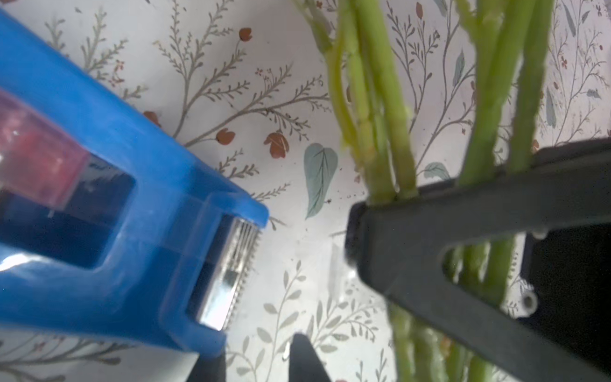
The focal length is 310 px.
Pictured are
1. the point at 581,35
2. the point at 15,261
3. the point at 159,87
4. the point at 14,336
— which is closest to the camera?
the point at 15,261

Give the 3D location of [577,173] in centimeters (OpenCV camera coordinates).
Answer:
(4.5, -0.3, 6.0)

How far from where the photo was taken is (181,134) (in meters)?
0.11

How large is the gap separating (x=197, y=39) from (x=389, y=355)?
0.16 metres

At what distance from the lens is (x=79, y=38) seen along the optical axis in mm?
92

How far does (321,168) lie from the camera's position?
0.15 m

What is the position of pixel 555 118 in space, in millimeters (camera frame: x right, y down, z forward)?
(214, -60, 301)

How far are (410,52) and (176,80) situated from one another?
144 millimetres

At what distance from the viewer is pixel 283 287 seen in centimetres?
13.0

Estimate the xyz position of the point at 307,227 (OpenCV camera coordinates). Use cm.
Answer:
(-0.1, 1.5, 13.9)

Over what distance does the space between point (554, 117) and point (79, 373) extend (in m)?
0.37

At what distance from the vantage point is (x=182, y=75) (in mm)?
112

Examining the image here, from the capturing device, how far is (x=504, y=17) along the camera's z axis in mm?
69

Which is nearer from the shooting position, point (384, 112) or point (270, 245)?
point (384, 112)

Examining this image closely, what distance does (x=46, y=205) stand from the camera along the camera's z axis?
0.06 m

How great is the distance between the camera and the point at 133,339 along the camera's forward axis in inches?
3.18

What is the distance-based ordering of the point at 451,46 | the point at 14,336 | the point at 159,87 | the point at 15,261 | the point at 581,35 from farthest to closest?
1. the point at 581,35
2. the point at 451,46
3. the point at 159,87
4. the point at 14,336
5. the point at 15,261

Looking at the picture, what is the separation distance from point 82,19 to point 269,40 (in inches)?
2.83

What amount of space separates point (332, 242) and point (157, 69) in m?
0.10

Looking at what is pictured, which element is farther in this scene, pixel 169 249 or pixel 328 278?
pixel 328 278

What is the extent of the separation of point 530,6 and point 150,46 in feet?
0.36

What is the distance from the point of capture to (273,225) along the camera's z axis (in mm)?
129
